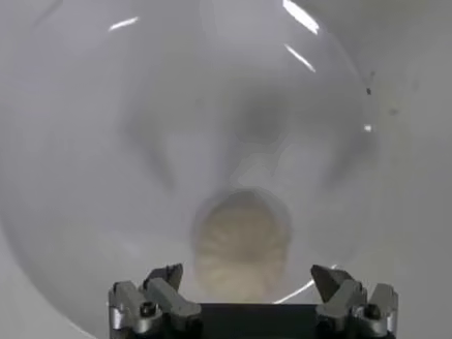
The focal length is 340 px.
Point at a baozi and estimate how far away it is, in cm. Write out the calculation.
Pixel: (241, 247)
Opposite edges: (204, 288), (275, 217)
Apparent span = √((275 − 204)² + (288 − 217)²) = 100 px
Actual span ≈ 8.9 cm
Distance from the camera = focal length × actual span ÷ apparent span = 340 × 8.9 ÷ 100 = 30.3 cm
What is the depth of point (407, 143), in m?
0.32
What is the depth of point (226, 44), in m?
0.29
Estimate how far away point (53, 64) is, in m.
0.26
